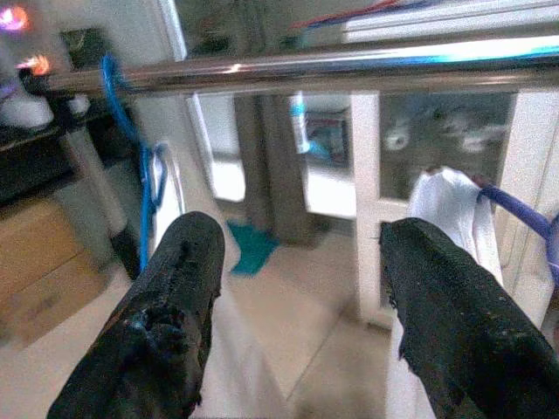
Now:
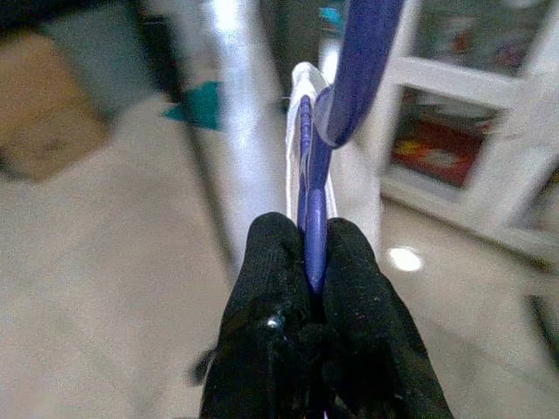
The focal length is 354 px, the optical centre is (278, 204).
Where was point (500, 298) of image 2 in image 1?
out of view
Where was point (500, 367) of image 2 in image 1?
out of view
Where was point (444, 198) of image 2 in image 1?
hidden
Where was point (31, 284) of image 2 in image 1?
out of view
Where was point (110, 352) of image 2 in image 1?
out of view
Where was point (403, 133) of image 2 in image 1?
hidden
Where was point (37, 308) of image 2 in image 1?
out of view
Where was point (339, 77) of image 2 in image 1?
on the gripper
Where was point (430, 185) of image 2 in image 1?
hidden
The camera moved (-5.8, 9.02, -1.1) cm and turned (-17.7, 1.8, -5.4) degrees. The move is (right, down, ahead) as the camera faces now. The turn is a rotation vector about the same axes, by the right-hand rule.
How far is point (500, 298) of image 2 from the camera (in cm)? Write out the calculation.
Same point in image 1: out of view, so can't triangulate
Estimated depth ≈ 87.0 cm
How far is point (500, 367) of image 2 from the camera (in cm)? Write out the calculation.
Same point in image 1: out of view, so can't triangulate
Estimated depth ≈ 80.2 cm
